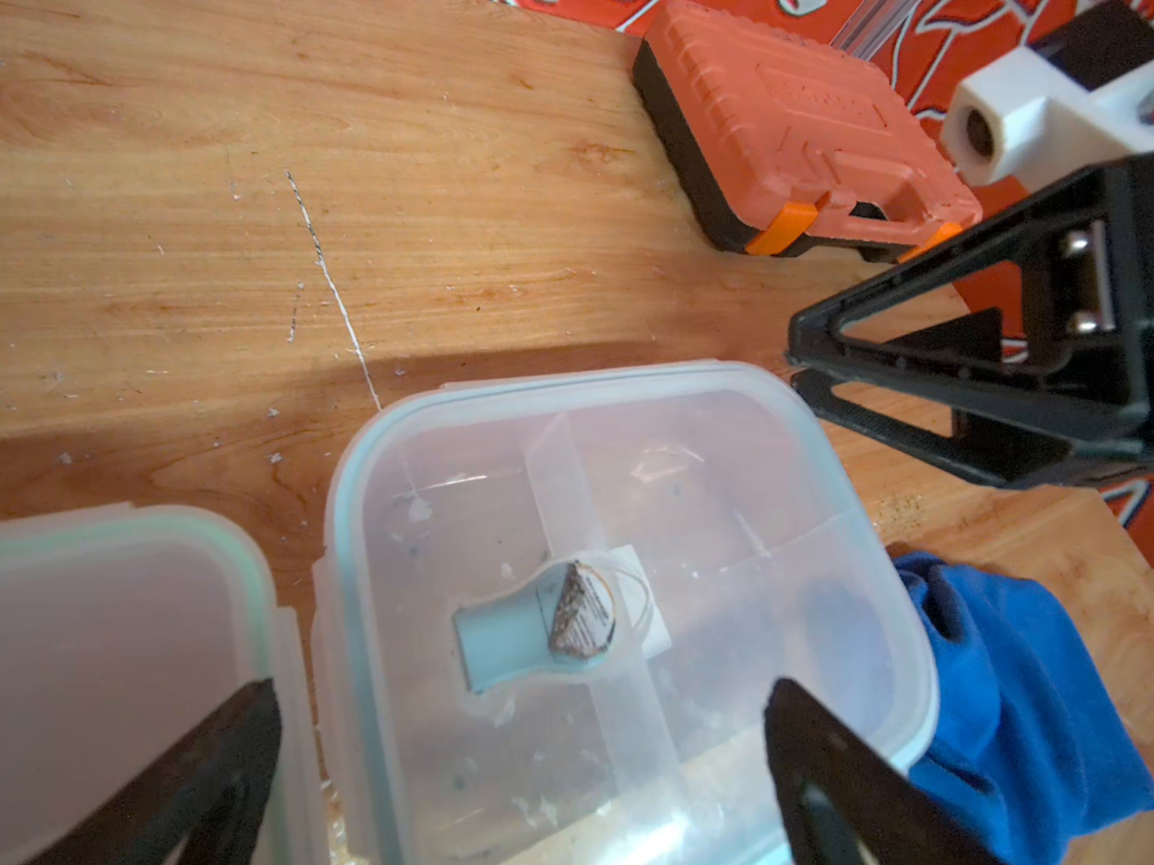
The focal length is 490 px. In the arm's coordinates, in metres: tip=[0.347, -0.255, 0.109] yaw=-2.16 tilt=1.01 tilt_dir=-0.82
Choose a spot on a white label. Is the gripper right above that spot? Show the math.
White label: at (645, 611)
Spot straight below the gripper: (417, 711)
Gap right in the image ≈ 0.097 m
Gap up in the image ≈ 0.036 m
Image right, in the arm's axes = (cos(yaw), sin(yaw)) = (cos(-2.16), sin(-2.16)) = (-0.556, -0.831)
Image up, in the arm's axes = (-sin(yaw), cos(yaw)) = (0.831, -0.556)
Move = gap right × image right + gap up × image up = 0.097 × (-0.556, -0.831) + 0.036 × (0.831, -0.556) = (-0.024, -0.101) m
New position = tip + move = (0.347, -0.255) + (-0.024, -0.101) = (0.323, -0.356) m
Length of the move = √((-0.024)² + (-0.101)²) = 0.104 m
Lined up (within 0.02 m)? 0.104 ≥ 0.02, so no
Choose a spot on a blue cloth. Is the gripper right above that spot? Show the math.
Blue cloth: at (1033, 685)
Spot straight below the gripper: (417, 711)
Gap right in the image ≈ 0.281 m
Gap up in the image ≈ 0.009 m
Image right, in the arm's axes = (cos(yaw), sin(yaw)) = (cos(-2.16), sin(-2.16)) = (-0.556, -0.831)
Image up, in the arm's axes = (-sin(yaw), cos(yaw)) = (0.831, -0.556)
Move = gap right × image right + gap up × image up = 0.281 × (-0.556, -0.831) + 0.009 × (0.831, -0.556) = (-0.149, -0.239) m
New position = tip + move = (0.347, -0.255) + (-0.149, -0.239) = (0.198, -0.494) m
Length of the move = √((-0.149)² + (-0.239)²) = 0.282 m
Lined up (within 0.02 m)? 0.282 ≥ 0.02, so no
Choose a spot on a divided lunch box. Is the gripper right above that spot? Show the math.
Divided lunch box: at (676, 534)
Spot straight below the gripper: (417, 711)
Gap right in the image ≈ 0.120 m
Gap up in the image ≈ 0.071 m
Image right, in the arm's axes = (cos(yaw), sin(yaw)) = (cos(-2.16), sin(-2.16)) = (-0.556, -0.831)
Image up, in the arm's axes = (-sin(yaw), cos(yaw)) = (0.831, -0.556)
Move = gap right × image right + gap up × image up = 0.120 × (-0.556, -0.831) + 0.071 × (0.831, -0.556) = (-0.008, -0.139) m
New position = tip + move = (0.347, -0.255) + (-0.008, -0.139) = (0.339, -0.394) m
Length of the move = √((-0.008)² + (-0.139)²) = 0.139 m
Lined up (within 0.02 m)? 0.139 ≥ 0.02, so no
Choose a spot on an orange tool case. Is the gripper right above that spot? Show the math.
Orange tool case: at (790, 131)
Spot straight below the gripper: (417, 711)
Gap right in the image ≈ 0.217 m
Gap up in the image ≈ 0.330 m
Image right, in the arm's axes = (cos(yaw), sin(yaw)) = (cos(-2.16), sin(-2.16)) = (-0.556, -0.831)
Image up, in the arm's axes = (-sin(yaw), cos(yaw)) = (0.831, -0.556)
Move = gap right × image right + gap up × image up = 0.217 × (-0.556, -0.831) + 0.330 × (0.831, -0.556) = (0.154, -0.364) m
New position = tip + move = (0.347, -0.255) + (0.154, -0.364) = (0.501, -0.619) m
Length of the move = √(0.154² + (-0.364)²) = 0.395 m
Lined up (within 0.02 m)? 0.395 ≥ 0.02, so no
